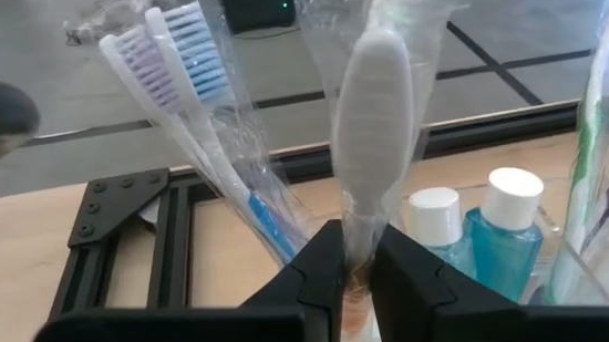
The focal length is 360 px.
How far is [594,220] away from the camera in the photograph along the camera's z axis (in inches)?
6.45

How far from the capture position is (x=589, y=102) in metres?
0.163

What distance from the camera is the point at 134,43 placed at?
4.66 inches

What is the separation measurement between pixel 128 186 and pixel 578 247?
0.946 feet

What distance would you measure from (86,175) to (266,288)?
6.391ft

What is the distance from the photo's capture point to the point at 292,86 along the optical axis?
212.0cm

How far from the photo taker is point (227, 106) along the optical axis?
0.132 m

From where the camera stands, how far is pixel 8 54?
275.9cm

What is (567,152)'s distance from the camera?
0.299 metres

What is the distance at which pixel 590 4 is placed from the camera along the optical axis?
2.609m

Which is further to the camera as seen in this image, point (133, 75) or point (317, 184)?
point (317, 184)

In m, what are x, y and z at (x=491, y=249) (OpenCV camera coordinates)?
(0.086, 0.036, 0.159)

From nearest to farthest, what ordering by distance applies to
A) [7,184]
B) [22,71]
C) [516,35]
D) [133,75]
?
[133,75] → [7,184] → [516,35] → [22,71]

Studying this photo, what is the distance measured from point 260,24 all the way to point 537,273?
287.6 centimetres

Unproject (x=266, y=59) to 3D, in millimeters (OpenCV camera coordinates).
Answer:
(-250, -743, 2395)

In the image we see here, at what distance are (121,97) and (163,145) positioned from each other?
613mm

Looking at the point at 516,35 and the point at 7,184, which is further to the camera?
the point at 516,35
